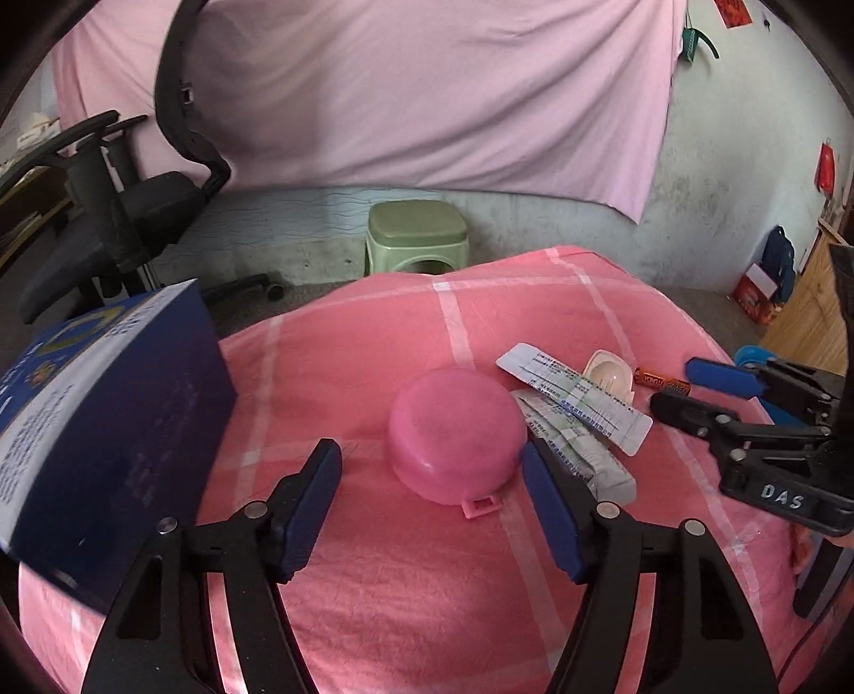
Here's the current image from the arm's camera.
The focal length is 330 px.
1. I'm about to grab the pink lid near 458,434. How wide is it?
~4.7 cm.
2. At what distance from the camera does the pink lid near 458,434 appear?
~10.6 cm.
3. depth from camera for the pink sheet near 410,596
~8.0 cm.
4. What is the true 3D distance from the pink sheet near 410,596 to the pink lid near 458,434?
~5.5 cm.
